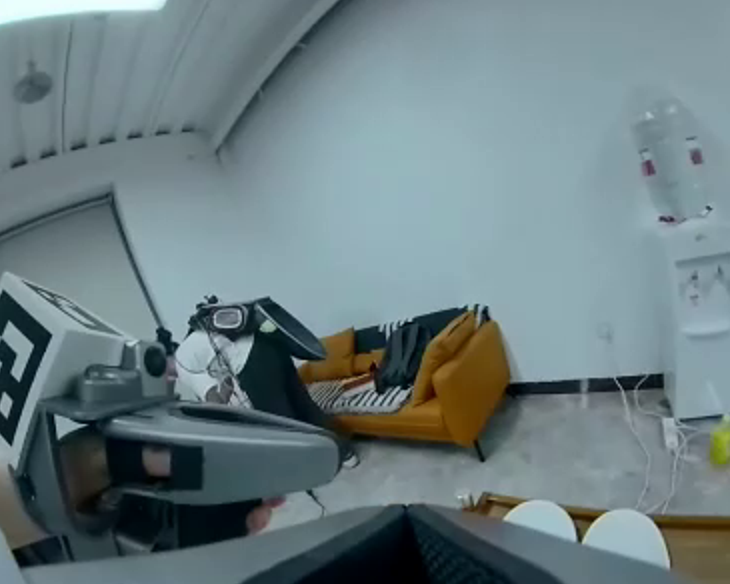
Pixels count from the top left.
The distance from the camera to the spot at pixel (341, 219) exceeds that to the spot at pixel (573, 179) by 1.01 meters.
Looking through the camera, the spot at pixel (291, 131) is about 2.28 meters away.
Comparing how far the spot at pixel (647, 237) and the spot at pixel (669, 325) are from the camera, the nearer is the spot at pixel (669, 325).
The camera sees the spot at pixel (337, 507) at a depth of 1.35 meters.
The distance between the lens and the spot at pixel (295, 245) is 2.61 meters.
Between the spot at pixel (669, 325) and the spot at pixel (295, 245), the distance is 2.56 meters.
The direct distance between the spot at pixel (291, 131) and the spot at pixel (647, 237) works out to 2.37 meters.
